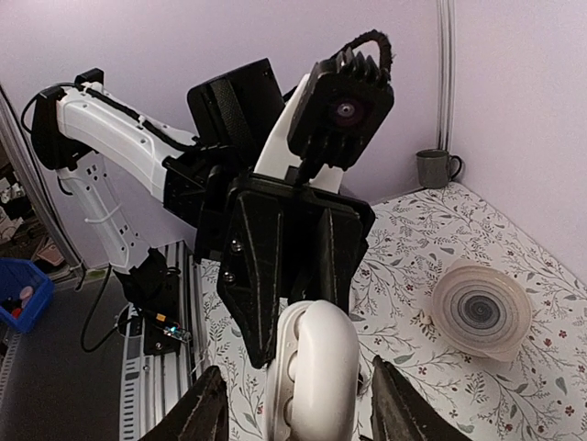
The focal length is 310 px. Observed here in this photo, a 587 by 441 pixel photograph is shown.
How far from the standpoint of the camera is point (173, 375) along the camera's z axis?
1.451 ft

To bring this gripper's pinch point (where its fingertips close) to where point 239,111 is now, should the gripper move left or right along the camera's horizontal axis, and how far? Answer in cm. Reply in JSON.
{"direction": "left", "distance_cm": 4.0}

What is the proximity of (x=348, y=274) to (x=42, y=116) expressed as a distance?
377 millimetres

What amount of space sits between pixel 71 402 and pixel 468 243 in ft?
2.76

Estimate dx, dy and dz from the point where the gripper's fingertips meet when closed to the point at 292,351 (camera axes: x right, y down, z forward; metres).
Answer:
(-0.002, -0.007, 0.008)

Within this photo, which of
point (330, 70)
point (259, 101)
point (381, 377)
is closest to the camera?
point (381, 377)

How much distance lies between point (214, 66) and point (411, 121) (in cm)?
50.0

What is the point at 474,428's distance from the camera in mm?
305

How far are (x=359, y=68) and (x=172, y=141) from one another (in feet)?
0.76

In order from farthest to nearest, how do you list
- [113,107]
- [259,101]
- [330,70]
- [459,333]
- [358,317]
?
1. [358,317]
2. [459,333]
3. [113,107]
4. [259,101]
5. [330,70]

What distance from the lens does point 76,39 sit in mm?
431

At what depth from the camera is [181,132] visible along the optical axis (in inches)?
12.44

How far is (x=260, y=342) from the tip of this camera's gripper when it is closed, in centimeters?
2.1

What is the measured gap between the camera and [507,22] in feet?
1.46

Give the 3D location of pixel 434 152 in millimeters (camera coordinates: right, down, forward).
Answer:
(375, -180, 770)

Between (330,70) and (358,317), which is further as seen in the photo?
(358,317)

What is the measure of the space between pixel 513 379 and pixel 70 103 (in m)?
0.69

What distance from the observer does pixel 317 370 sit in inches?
3.55

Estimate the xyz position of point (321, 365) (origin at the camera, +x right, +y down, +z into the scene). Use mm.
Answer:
(8, 46, 91)

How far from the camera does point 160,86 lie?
542 millimetres

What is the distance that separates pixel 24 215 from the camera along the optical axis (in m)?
0.98

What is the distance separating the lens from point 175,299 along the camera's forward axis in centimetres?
56.0

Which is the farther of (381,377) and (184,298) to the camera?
(184,298)

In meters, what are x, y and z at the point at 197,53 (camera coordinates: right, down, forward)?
(-0.188, -0.321, 0.531)

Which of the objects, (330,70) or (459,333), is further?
(459,333)

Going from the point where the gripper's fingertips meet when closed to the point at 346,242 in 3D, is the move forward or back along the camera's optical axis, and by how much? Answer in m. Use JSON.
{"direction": "forward", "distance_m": 0.057}

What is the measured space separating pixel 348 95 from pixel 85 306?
73.0 cm
